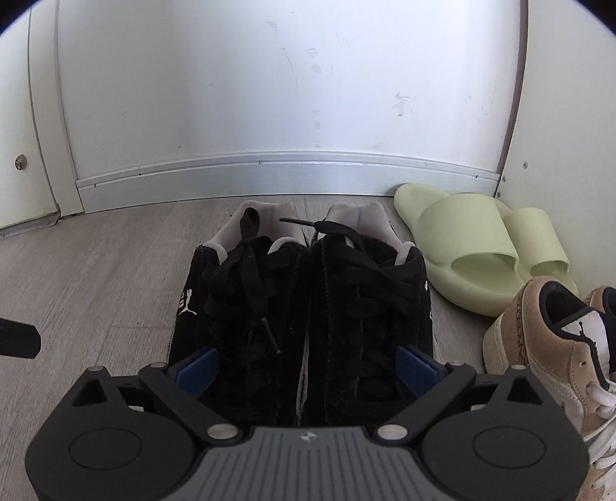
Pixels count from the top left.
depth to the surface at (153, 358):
213 millimeters
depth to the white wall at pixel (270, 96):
333 millimeters
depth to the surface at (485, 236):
252 millimeters
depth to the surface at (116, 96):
289 millimeters
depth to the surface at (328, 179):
412 millimeters
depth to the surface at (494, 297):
230 millimeters
